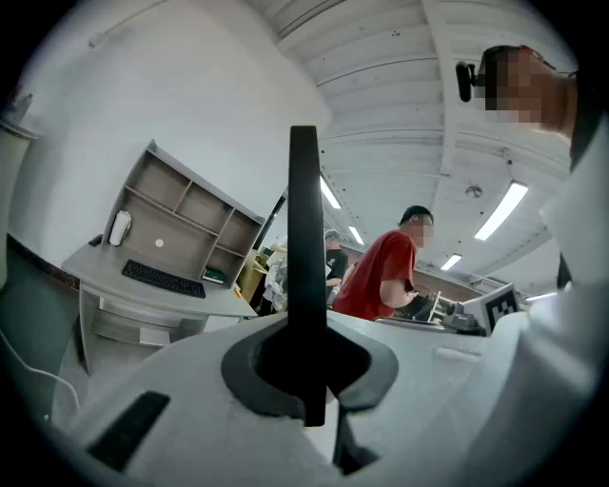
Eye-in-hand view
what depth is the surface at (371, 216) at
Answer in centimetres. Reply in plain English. Along the camera's viewing axis, the surface at (371, 216) is 353.0 cm out.
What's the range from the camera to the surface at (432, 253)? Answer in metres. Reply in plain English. Measured from the camera, the surface at (432, 253) is 3.344 m away.
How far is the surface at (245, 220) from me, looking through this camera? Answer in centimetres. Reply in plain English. Measured from the camera, the surface at (245, 220) is 108.5 cm away.
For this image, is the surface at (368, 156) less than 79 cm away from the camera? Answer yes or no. No
